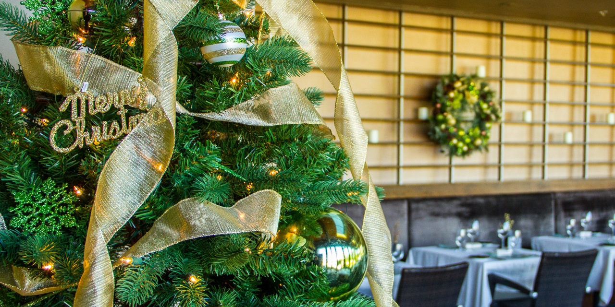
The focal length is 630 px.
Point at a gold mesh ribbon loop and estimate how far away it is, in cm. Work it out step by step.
Position in the image: (210, 221)
Edges: (115, 263), (280, 204)
Apparent size = sqrt((280 - 115)^2 + (263 - 204)^2) = 175 px
Real size: about 25.6 cm
Depth = focal length * real size / apparent size = 630 * 25.6 / 175 = 92.2 cm
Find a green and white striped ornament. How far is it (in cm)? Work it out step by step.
Position in the image: (226, 46)
Edges: (209, 62), (242, 30)
Apparent size = sqrt((242 - 209)^2 + (62 - 30)^2) = 46 px
Real size: about 7.6 cm
Depth = focal length * real size / apparent size = 630 * 7.6 / 46 = 104.1 cm
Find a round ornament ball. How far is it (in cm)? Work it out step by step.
Position in the image: (333, 250)
Edges: (309, 216), (358, 286)
Apparent size = sqrt((358 - 309)^2 + (286 - 216)^2) = 85 px
Real size: about 15.0 cm
Depth = focal length * real size / apparent size = 630 * 15.0 / 85 = 111.2 cm
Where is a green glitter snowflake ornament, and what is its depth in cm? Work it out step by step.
Position in the image: (43, 209)
Edges: (10, 219), (76, 199)
Apparent size = sqrt((76 - 10)^2 + (219 - 199)^2) = 69 px
Real size: about 10.7 cm
Depth = focal length * real size / apparent size = 630 * 10.7 / 69 = 97.7 cm
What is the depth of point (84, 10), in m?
1.052
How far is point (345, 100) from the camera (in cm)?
105.5
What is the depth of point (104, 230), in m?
0.870
